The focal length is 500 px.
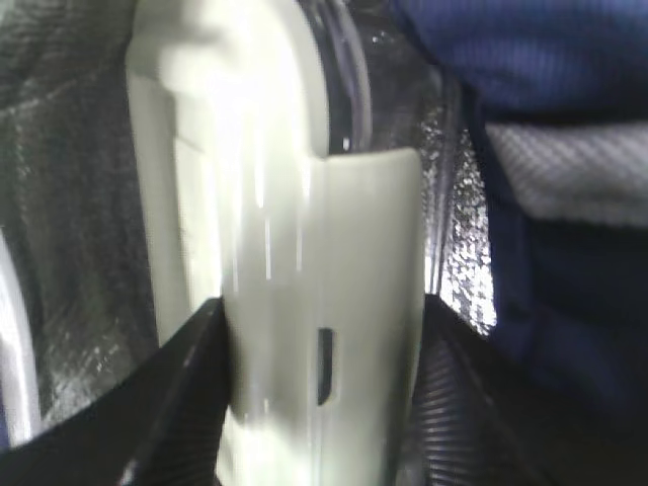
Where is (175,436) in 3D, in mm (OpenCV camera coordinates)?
(-23, 33, 77)

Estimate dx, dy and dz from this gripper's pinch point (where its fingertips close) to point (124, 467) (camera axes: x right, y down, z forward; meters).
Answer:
(-0.023, 0.003, -0.062)

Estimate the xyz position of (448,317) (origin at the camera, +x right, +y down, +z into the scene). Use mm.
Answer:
(25, 19, 102)

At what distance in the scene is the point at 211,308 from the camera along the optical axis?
0.353 feet

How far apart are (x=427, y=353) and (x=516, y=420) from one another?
0.036 m

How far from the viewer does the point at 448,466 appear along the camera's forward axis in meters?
0.095

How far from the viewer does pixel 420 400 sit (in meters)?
0.111

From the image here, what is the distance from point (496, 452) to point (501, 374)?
1.6cm

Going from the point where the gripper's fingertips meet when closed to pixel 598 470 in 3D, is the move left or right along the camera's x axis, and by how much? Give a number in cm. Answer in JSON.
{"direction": "right", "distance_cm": 3.2}

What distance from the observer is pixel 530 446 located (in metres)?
0.063

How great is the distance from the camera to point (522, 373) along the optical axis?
0.274 ft

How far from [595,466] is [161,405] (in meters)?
0.058

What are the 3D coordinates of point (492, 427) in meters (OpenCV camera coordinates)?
(0.023, 0.029, 0.071)

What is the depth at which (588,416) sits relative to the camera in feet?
0.232

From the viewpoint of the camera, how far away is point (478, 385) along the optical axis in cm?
8.0

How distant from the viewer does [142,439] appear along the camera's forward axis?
0.214ft

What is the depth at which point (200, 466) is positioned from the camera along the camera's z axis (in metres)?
0.093

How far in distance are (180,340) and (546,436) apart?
0.063 meters

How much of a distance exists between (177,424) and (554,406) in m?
0.057
